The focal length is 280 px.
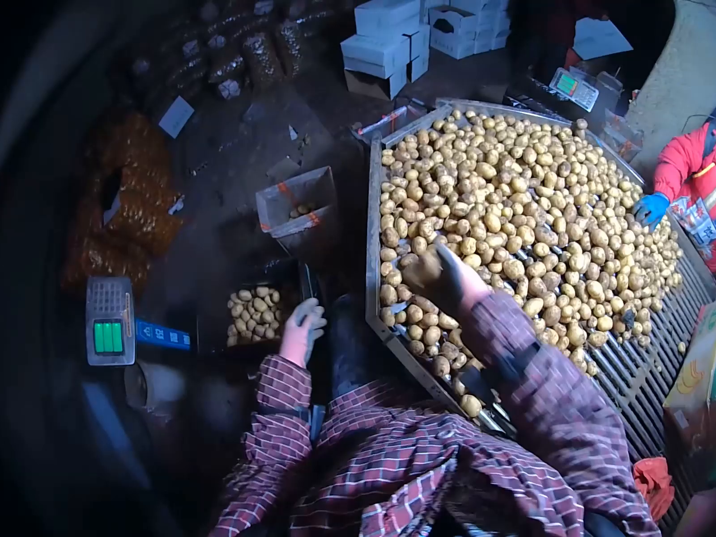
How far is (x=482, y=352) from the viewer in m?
0.325

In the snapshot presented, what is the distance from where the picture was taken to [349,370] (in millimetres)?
538

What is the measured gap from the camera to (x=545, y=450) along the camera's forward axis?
20.0 centimetres

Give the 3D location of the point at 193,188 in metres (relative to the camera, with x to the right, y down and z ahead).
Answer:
(-1.233, -0.571, 1.707)

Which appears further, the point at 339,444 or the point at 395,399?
the point at 395,399

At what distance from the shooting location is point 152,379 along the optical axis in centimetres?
106.6

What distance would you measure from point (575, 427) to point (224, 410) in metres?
1.735

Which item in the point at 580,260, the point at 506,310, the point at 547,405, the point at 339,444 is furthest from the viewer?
the point at 580,260

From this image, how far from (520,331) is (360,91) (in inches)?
81.17

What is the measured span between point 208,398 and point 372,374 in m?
1.337

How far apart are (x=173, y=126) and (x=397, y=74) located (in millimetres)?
1774

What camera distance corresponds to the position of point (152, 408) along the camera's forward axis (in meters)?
1.025

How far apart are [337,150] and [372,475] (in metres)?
1.765

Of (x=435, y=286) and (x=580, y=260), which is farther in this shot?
(x=580, y=260)

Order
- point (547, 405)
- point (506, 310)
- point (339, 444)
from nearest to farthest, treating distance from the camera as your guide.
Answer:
1. point (547, 405)
2. point (506, 310)
3. point (339, 444)

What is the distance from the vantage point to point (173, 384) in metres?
1.160

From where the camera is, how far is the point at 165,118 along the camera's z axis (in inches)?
62.27

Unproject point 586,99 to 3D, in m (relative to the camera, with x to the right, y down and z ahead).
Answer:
(1.118, -0.865, 0.817)

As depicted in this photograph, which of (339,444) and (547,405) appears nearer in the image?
(547,405)

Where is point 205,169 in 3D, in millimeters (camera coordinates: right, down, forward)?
(-1162, -715, 1731)

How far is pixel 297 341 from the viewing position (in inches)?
18.10

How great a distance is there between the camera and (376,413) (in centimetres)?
43.0

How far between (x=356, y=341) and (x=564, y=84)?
150.8cm
